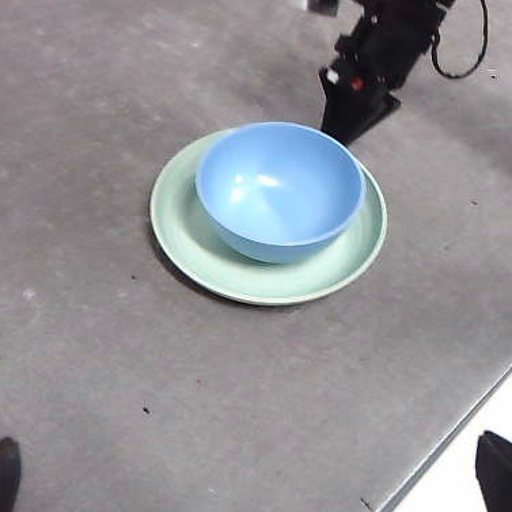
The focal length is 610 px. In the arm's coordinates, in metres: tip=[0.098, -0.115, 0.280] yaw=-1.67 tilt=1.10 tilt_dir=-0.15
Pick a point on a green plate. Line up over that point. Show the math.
Green plate: at (253, 279)
Spot straight below the gripper: below the image
Offset right in the image ≈ 0.024 m
Offset up in the image ≈ 0.292 m
Image right, in the arm's axes = (cos(yaw), sin(yaw)) = (cos(-1.67), sin(-1.67)) = (-0.099, -0.995)
Image up, in the arm's axes = (-sin(yaw), cos(yaw)) = (0.995, -0.099)
Move = offset right · image right + offset up · image up = 0.024 · (-0.099, -0.995) + 0.292 · (0.995, -0.099) = (0.288, -0.053) m
New position = tip + move = (0.098, -0.115) + (0.288, -0.053) = (0.386, -0.168) m
Distance to move = √(0.288² + (-0.053)²) = 0.293 m
Lined up before moving (within 0.02 m)? 0.293 ≥ 0.02, so no
